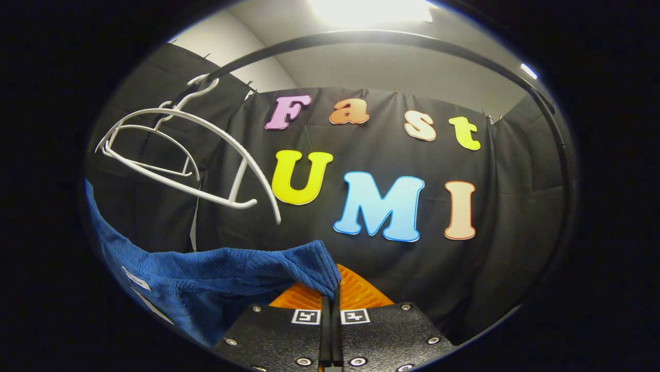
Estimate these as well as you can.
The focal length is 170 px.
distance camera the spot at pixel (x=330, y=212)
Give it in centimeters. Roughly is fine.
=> 72 cm
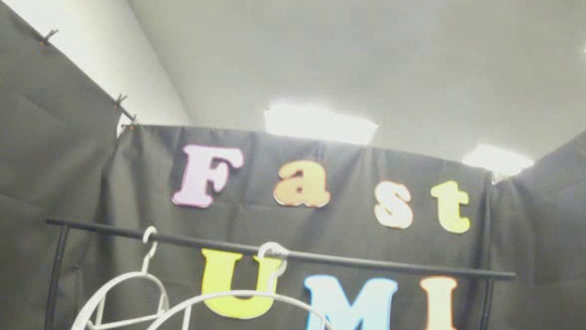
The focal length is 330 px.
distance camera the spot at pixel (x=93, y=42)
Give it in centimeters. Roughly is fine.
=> 144 cm
